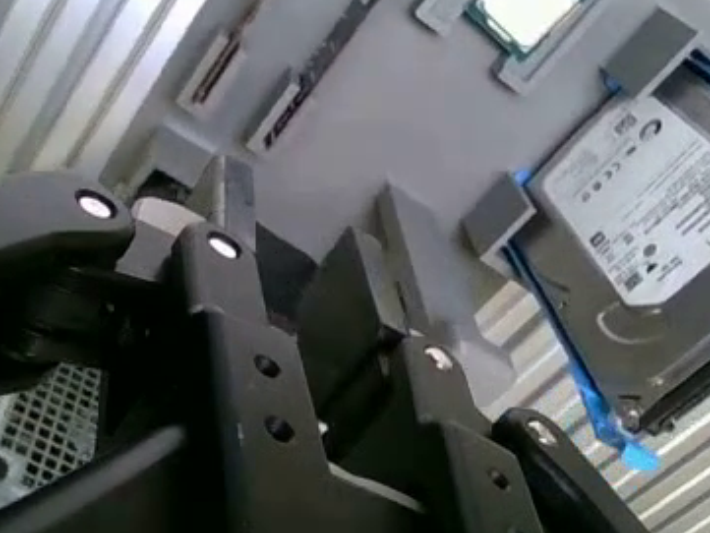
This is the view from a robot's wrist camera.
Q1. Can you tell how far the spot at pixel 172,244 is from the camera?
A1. 0.116 m

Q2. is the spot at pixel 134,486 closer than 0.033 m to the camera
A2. no

